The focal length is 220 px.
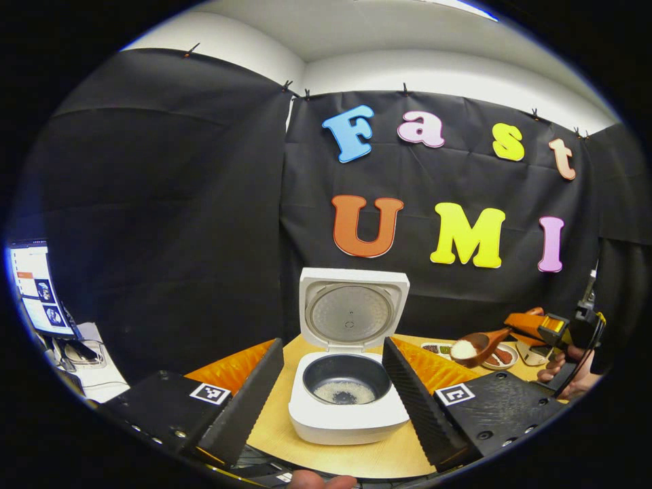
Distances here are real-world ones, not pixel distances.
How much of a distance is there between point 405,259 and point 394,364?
791 millimetres

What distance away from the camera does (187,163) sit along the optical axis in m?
0.59

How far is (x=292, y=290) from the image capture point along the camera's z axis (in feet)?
3.33

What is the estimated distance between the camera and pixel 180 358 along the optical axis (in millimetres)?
602

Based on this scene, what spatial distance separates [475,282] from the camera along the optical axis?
29.29 inches

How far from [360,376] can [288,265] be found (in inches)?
26.70

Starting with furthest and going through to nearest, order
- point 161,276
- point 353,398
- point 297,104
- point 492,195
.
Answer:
point 297,104 → point 492,195 → point 161,276 → point 353,398

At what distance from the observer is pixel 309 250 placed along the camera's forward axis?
3.205 ft

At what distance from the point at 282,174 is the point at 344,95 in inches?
22.51

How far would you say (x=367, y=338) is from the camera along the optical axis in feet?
1.52

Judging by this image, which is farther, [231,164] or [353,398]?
[231,164]

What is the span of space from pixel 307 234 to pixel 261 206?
25.0 cm

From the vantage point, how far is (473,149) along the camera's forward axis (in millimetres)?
694

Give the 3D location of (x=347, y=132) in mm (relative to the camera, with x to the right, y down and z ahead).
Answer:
(91, -593, 881)

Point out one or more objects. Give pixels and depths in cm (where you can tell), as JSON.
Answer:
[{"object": "cooker", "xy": [348, 401], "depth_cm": 37.3}, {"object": "spoon", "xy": [477, 348]}, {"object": "desk", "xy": [288, 435]}]

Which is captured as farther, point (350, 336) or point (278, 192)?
point (278, 192)

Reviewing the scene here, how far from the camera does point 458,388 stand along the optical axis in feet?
0.20

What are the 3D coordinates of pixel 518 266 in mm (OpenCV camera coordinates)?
(839, 109, 669)
